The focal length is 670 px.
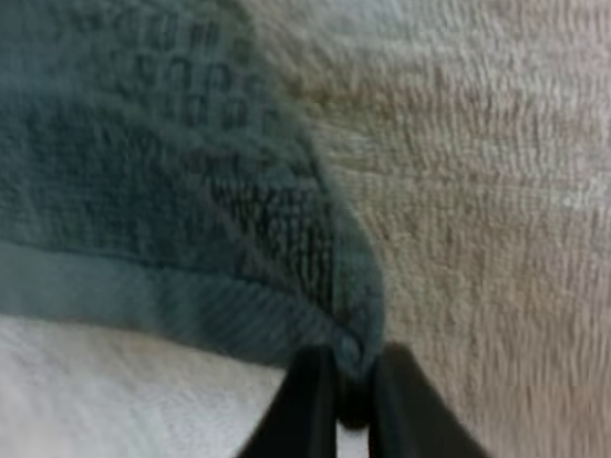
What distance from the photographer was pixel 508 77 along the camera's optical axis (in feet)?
0.535

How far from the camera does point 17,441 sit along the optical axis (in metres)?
0.200

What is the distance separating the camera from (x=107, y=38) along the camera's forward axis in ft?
0.459

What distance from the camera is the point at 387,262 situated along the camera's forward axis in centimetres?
17.5

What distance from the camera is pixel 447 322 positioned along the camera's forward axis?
179mm

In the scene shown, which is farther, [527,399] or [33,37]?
[527,399]

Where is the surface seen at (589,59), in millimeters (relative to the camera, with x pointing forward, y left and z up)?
(162, -68, 41)

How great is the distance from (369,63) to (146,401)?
0.114 meters

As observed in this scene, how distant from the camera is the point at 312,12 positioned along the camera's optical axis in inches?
6.31

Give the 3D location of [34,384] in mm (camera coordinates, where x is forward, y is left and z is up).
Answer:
(196, 78, -45)

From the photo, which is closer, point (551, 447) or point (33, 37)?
point (33, 37)

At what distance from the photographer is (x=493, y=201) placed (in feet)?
0.560

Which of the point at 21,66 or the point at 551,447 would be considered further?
the point at 551,447

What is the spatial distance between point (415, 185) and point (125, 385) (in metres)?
0.101

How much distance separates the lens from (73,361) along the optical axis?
19.0cm

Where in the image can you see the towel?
(151, 159)

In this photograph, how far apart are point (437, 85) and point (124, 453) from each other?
137 millimetres

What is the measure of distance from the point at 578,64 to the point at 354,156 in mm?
57
